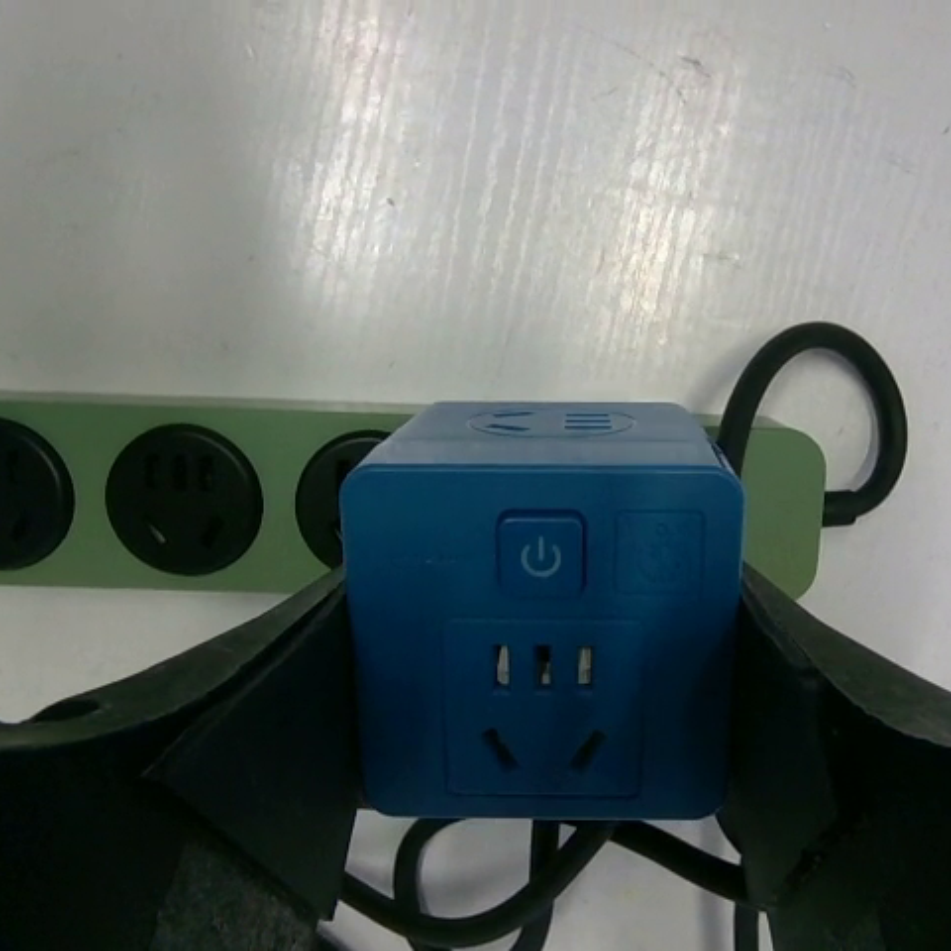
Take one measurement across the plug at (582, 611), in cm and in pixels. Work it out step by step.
True span ≈ 5.6 cm
Edge pixels: (351, 611), (734, 611)
Span in the image = 734 − 351 = 383 px
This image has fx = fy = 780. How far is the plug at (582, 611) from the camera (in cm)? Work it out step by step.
Distance from the camera = focal length × true span ÷ span in the image = 780 × 5.6 ÷ 383 = 11.4 cm
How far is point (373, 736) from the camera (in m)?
0.119
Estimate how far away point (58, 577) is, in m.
0.188
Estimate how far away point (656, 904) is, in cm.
24.0
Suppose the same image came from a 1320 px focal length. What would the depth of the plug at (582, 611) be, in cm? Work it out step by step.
Distance from the camera = focal length × true span ÷ span in the image = 1320 × 5.6 ÷ 383 = 19.3 cm
